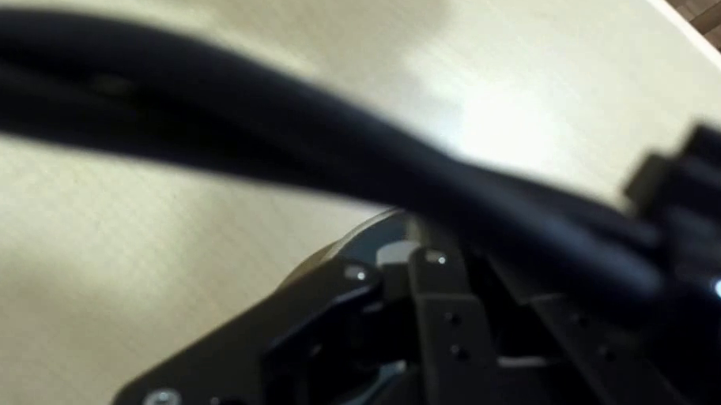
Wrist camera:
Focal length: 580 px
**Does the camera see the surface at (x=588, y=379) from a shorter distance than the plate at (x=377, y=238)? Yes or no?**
Yes

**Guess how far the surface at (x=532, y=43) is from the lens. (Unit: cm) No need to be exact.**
About 46 cm

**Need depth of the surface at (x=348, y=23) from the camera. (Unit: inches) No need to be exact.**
About 16 in

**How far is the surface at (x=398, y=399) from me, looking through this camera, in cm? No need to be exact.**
About 9 cm

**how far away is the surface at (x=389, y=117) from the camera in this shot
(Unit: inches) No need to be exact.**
About 16 in

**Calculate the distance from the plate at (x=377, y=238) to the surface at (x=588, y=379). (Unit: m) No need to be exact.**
About 0.26 m

